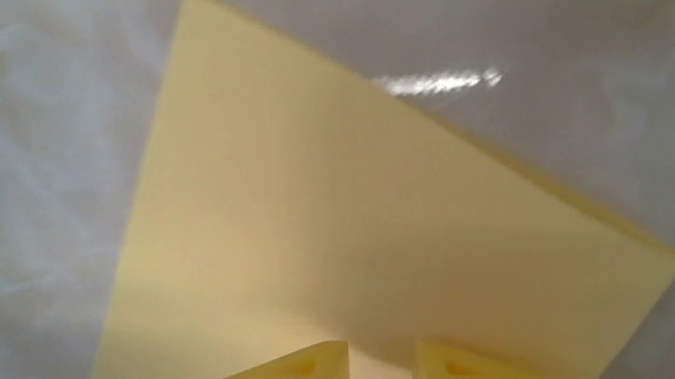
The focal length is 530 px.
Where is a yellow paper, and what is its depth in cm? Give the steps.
Position in the image: (308, 210)
Endpoints: (131, 219), (625, 340)
Size in the image = sqrt((625 - 131)^2 + (340 - 219)^2) = 509 px
True size: about 10.1 cm
Depth = focal length * true size / size in the image = 530 * 10.1 / 509 = 10.5 cm
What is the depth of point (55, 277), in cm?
13.0
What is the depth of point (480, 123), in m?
0.084
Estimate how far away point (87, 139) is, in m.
0.115
